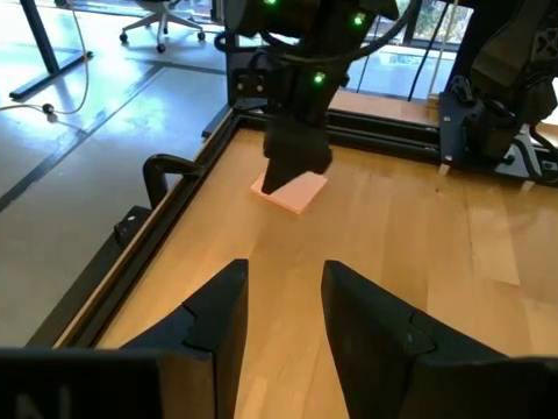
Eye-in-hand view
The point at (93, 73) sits 2494 mm from the camera.
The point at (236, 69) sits 365 mm from the camera.
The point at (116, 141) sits 1961 mm from the camera.
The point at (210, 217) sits 456 mm from the camera.
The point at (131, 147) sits 1933 mm from the camera.
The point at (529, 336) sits 368 mm from the camera.
